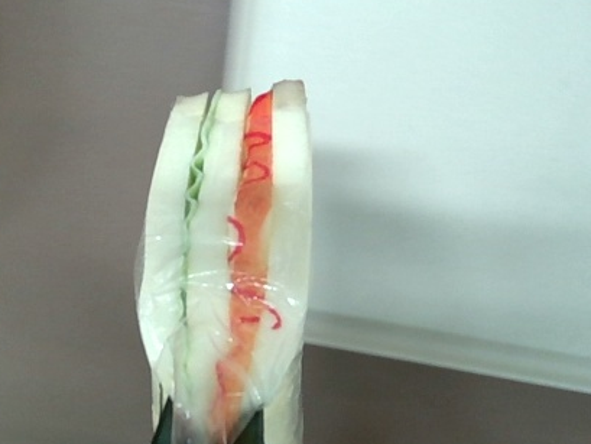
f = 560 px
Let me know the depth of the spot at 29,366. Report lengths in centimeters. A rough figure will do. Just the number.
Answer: 39
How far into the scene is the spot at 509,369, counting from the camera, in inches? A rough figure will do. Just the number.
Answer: 14
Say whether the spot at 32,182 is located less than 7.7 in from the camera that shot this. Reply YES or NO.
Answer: NO.
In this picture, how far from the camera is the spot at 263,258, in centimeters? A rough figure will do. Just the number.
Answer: 14
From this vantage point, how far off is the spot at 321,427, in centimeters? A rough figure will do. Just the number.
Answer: 38
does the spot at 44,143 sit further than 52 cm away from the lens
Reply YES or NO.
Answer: NO.
